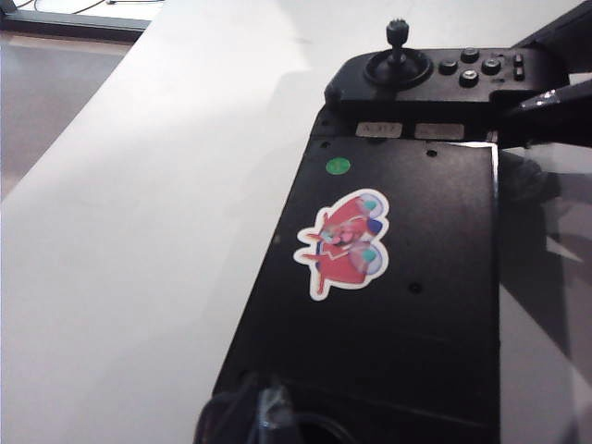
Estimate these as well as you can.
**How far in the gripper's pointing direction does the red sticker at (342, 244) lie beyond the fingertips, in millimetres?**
about 64 millimetres

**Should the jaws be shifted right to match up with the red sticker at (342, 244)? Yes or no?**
yes

